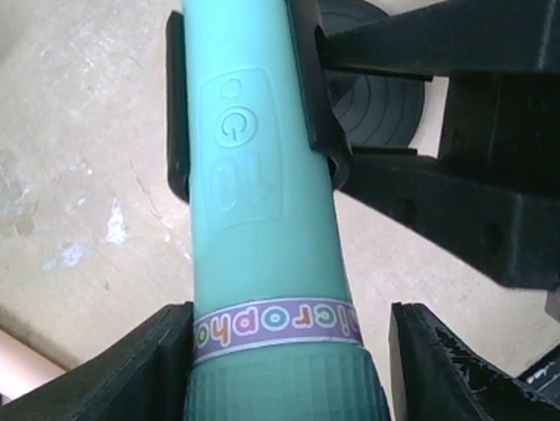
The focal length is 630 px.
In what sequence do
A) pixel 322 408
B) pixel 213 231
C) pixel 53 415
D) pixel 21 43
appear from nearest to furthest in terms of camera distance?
pixel 53 415 < pixel 322 408 < pixel 213 231 < pixel 21 43

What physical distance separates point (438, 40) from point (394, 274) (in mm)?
257

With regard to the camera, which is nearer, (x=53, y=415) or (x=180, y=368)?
(x=53, y=415)

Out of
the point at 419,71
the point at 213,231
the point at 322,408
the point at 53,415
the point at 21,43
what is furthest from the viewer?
the point at 21,43

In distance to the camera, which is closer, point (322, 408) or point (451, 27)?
point (322, 408)

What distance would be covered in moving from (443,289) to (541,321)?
2.60 inches

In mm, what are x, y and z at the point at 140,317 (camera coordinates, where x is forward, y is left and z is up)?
(430, 92, -71)

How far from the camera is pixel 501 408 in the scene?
0.273 feet

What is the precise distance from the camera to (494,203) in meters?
0.14

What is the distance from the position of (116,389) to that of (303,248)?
0.157ft

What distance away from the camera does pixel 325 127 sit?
143 millimetres

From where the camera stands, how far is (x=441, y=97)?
0.36 metres

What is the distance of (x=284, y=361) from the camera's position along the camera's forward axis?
11.6 centimetres

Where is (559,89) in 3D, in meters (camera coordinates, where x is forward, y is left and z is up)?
(0.138, -0.064, 0.028)

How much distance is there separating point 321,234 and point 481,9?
0.07 m

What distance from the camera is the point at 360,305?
15.90 inches

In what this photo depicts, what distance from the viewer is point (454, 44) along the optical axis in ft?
0.49

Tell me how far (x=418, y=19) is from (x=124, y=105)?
27.1 cm

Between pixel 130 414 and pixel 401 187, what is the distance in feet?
0.31

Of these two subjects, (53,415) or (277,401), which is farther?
(277,401)

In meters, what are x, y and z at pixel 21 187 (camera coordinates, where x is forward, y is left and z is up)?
(0.422, 0.166, 0.015)

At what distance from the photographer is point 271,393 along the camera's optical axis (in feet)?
0.37

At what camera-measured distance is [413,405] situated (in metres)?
0.11
